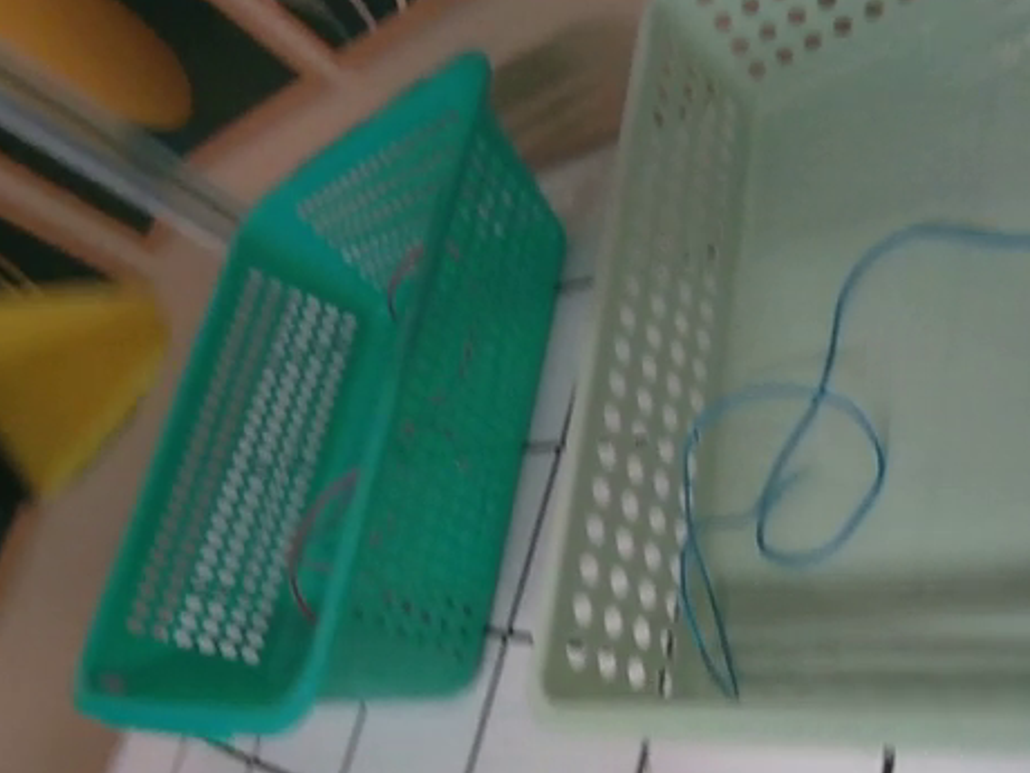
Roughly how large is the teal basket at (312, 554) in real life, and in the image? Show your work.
Physical span ≈ 31.3 cm
Opposite edges: (254, 731), (487, 89)
Apparent span = √((487 − 254)² + (731 − 89)²) = 683 px
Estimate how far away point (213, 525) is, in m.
0.548
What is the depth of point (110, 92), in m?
0.679
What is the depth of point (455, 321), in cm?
41.6
